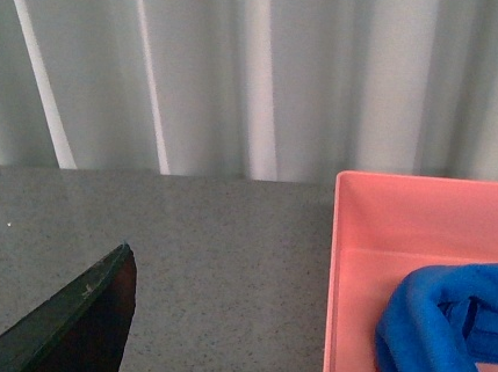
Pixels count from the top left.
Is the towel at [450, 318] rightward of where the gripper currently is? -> yep
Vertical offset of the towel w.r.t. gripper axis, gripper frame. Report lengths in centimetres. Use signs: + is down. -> 23.9
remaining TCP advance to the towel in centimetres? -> 18.7
